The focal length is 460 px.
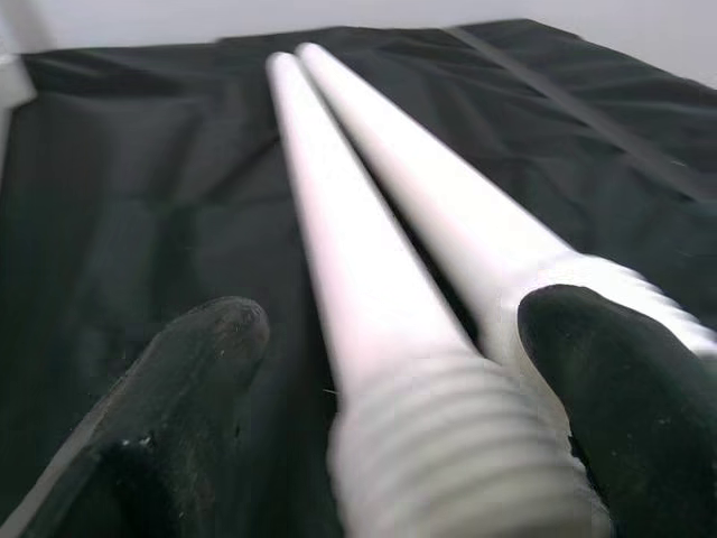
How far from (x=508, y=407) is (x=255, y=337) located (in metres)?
0.052

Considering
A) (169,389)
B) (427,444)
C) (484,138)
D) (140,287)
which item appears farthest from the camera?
(484,138)

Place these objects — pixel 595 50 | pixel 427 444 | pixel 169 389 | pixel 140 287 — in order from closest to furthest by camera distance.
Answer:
pixel 169 389 < pixel 427 444 < pixel 140 287 < pixel 595 50

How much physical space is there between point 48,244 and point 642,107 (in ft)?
1.106

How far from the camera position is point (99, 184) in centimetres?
22.2

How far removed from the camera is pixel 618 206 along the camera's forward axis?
21.3cm

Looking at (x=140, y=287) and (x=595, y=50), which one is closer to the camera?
(x=140, y=287)

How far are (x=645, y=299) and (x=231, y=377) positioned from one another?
0.096 m

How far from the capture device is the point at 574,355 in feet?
0.267

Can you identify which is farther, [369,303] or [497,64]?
[497,64]

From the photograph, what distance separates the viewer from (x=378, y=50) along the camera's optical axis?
0.390 metres

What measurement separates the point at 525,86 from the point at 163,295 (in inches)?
10.99

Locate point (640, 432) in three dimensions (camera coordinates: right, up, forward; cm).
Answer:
(4.0, -2.4, 6.5)

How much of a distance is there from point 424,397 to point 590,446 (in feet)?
0.100

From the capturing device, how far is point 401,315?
0.120 metres

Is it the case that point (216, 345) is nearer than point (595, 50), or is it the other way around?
point (216, 345)

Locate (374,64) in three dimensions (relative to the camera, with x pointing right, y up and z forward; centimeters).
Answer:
(1.2, 16.1, 36.7)

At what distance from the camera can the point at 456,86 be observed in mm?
325

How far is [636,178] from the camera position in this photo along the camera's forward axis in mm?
229

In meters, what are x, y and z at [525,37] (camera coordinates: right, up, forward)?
(0.149, 0.202, 0.404)

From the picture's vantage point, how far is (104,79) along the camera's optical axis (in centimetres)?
34.1

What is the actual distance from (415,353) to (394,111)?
0.161 meters

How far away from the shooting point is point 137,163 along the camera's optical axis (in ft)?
0.788
